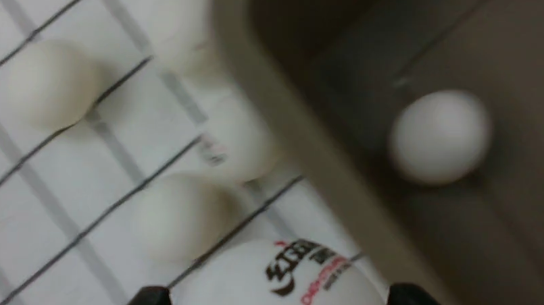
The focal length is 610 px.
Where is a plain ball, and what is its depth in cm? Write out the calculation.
Position in the image: (441, 130)
Edges: (396, 167), (485, 108)
Apparent span = √((485 − 396)² + (167 − 108)²) = 107 px
True span ≈ 4.4 cm
Depth = focal length × true span ÷ apparent span = 610 × 4.4 ÷ 107 = 25.1 cm
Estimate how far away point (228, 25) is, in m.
0.21
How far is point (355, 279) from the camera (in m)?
0.11
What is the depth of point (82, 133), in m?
0.30
